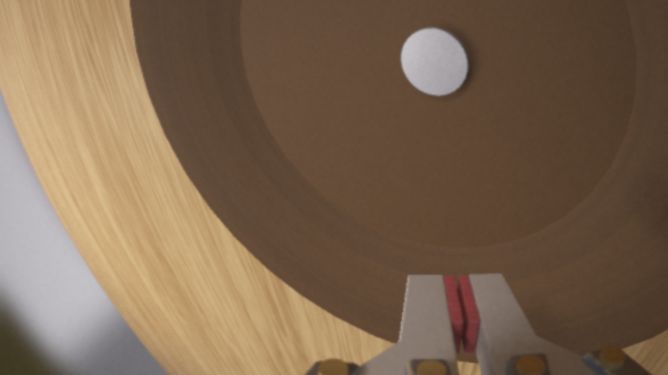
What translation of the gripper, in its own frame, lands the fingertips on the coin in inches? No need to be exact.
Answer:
left by 0 in, up by 2 in, forward by 1 in
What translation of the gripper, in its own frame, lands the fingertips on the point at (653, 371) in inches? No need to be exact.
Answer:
right by 4 in, down by 3 in, forward by 1 in
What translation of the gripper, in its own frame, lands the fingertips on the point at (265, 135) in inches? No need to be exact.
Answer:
left by 3 in, up by 1 in, forward by 3 in
